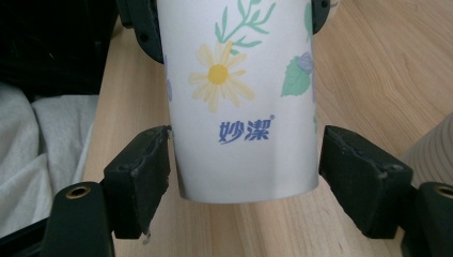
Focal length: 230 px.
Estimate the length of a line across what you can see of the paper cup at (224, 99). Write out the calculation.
True span ~ 6.1 cm
Edges: (170, 102), (313, 96)
Apparent span = sqrt((313 - 170)**2 + (102 - 96)**2) = 143 px
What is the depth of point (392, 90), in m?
0.231
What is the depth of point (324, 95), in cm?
23.7
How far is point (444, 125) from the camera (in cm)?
13.0
